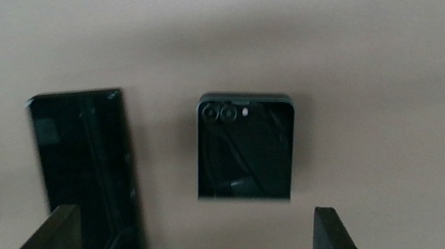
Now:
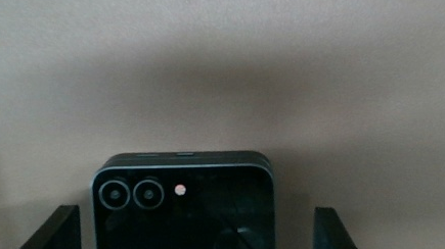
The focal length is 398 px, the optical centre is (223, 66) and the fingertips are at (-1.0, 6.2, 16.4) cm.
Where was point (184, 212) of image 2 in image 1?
[247, 123]
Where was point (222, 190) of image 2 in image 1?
[267, 112]
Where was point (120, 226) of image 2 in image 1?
[212, 131]
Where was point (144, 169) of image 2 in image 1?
[226, 100]
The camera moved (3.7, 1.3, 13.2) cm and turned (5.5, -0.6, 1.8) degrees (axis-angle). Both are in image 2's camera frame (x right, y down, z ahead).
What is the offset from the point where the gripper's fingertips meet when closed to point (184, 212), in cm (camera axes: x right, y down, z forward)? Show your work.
Same point in image 1: (247, 123)
Lens distortion: small
With the camera's turn undone = (247, 123) rotated by (-5.5, 0.6, -1.8) degrees = (254, 162)
Disparity in x = 254 − 184 = 70 px
Pixels from centre = 254 − 223 = 31 px
Depth = (focal length × move right − pixels from centre × move ahead) / disparity = (398 × 3.7 − 31 × 13.2) / 70 = (1472.6 − 409.2) / 70 = 1063.4 / 70 = 15.2 cm
Right of the camera = (x − centre x) × depth / focal length = (184 − 223) × 15.2 / 398 = -1.5 cm
Down from the camera = (y − centre y) × depth / focal length = (212 − 66) × 15.2 / 398 = 5.6 cm
Offset = (right, down, depth) − fingertips = (-1.5, 5.6, 15.2) − (-1.0, 6.2, 16.4) = (-0.5, -0.6, -1.2) cm
Between the fingers? yes
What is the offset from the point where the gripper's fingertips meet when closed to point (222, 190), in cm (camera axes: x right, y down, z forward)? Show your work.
Same point in image 1: (267, 112)
Lens distortion: small
With the camera's turn undone = (267, 112) rotated by (-5.5, 0.6, -1.8) degrees = (274, 150)
Disparity in x = 274 − 222 = 52 px
Pixels from centre = 274 − 223 = 51 px
Depth = (focal length × move right − pixels from centre × move ahead) / disparity = (398 × 3.7 − 51 × 13.2) / 52 = (1472.6 − 673.2) / 52 = 799.4 / 52 = 15.4 cm
Right of the camera = (x − centre x) × depth / focal length = (222 − 223) × 15.4 / 398 = 0.0 cm
Down from the camera = (y − centre y) × depth / focal length = (190 − 66) × 15.4 / 398 = 4.8 cm
Offset = (right, down, depth) − fingertips = (0.0, 4.8, 15.4) − (-1.0, 6.2, 16.4) = (1.0, -1.4, -1.0) cm
Between the fingers? maybe
